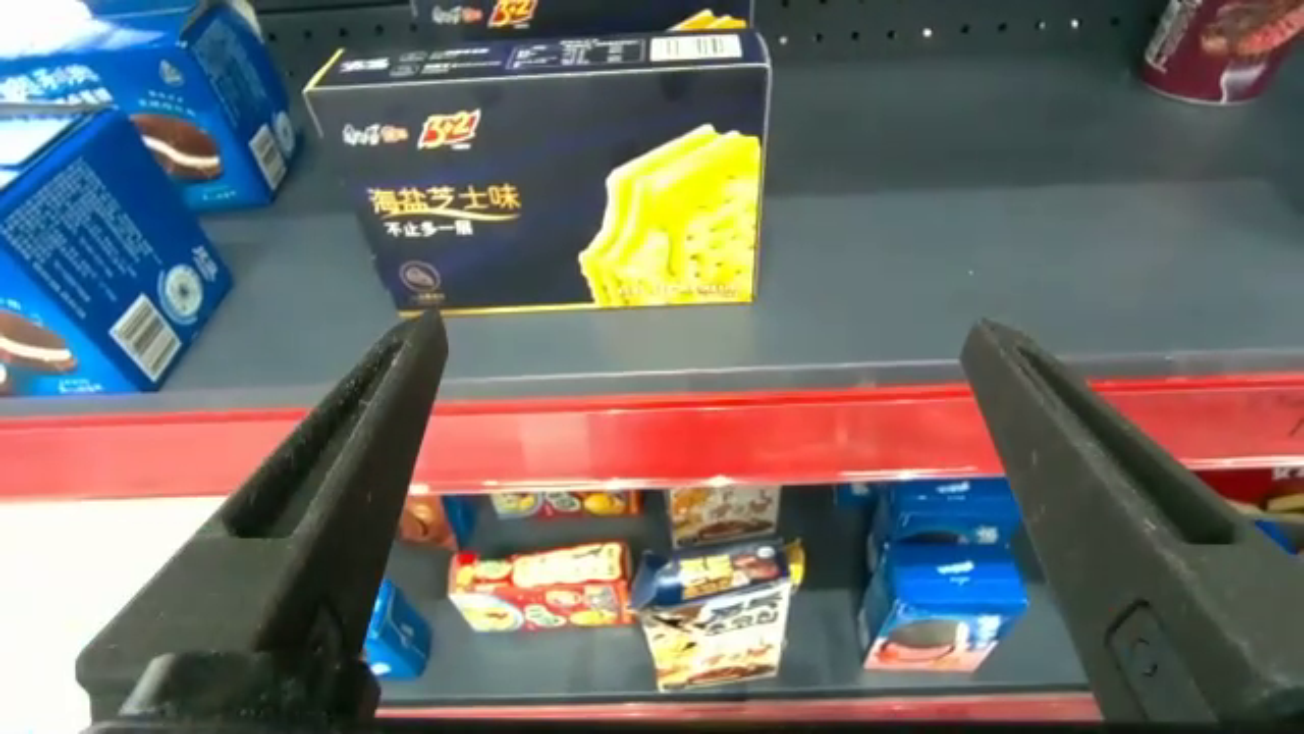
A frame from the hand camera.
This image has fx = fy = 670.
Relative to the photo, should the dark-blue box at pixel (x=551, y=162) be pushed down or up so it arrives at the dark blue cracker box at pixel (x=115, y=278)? Down
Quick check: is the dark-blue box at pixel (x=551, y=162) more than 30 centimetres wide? No
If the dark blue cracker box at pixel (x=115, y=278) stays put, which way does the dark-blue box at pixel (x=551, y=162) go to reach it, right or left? Left
